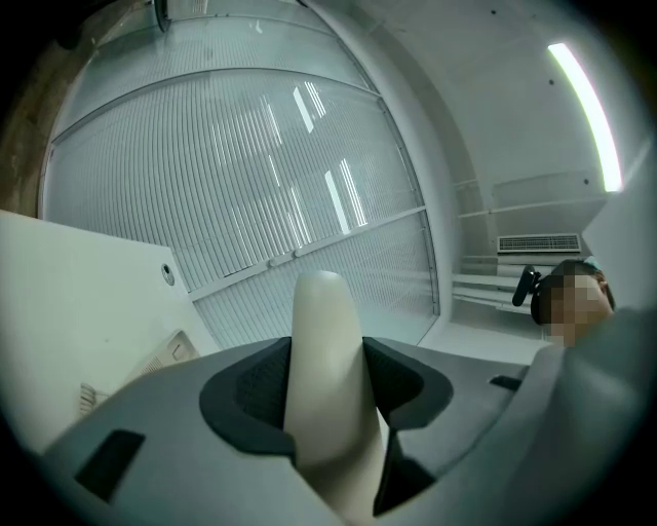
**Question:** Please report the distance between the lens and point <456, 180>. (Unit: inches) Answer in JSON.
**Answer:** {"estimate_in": 62.1}

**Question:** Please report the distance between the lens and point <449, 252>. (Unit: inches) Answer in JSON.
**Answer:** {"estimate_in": 56.2}

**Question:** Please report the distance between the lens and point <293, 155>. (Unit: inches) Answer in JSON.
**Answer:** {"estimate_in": 24.8}

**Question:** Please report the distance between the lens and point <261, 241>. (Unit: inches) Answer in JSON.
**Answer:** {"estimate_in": 22.5}

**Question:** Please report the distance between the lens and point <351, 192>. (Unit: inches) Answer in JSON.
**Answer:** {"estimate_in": 31.6}

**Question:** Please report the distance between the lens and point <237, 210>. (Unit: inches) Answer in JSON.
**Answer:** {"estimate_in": 20.6}

